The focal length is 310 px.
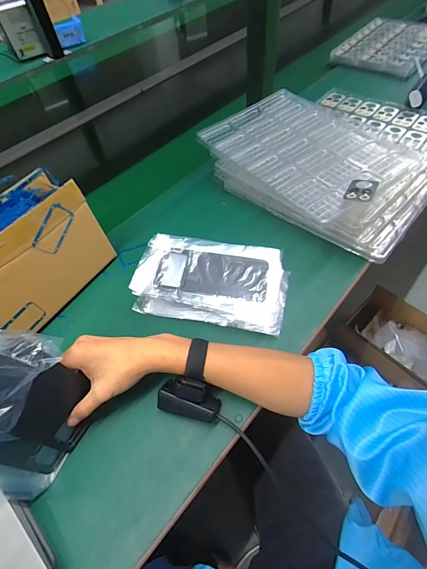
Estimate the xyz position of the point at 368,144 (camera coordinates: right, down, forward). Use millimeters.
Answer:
(259, -235, 514)

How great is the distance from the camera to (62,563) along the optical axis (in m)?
0.300

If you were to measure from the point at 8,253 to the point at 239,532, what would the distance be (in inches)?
36.67

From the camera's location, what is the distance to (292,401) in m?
0.333

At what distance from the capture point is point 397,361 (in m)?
0.955

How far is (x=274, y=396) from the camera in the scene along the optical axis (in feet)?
1.098

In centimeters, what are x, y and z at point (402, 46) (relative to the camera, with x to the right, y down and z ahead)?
(49.8, -62.8, 80.9)

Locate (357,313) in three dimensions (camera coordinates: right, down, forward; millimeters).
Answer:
(481, 96, 1023)

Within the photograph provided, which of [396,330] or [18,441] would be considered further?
[396,330]

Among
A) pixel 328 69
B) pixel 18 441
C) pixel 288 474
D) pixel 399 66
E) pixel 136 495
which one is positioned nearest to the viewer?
pixel 18 441

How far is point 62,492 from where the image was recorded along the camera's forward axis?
13.27 inches

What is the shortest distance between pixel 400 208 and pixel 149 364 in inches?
16.94

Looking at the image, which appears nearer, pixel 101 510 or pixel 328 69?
pixel 101 510

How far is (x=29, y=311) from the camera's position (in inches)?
16.33

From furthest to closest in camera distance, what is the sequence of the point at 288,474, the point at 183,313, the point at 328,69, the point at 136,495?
the point at 328,69
the point at 288,474
the point at 183,313
the point at 136,495

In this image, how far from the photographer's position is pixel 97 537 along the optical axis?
31.1 cm

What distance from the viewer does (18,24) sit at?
1003 millimetres

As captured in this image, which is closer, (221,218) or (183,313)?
(183,313)

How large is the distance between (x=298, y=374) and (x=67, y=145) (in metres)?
1.445

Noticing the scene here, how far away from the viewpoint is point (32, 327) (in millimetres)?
427

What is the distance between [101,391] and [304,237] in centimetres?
38.3

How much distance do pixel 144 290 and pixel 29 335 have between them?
173 millimetres

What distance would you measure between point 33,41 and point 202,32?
815 millimetres
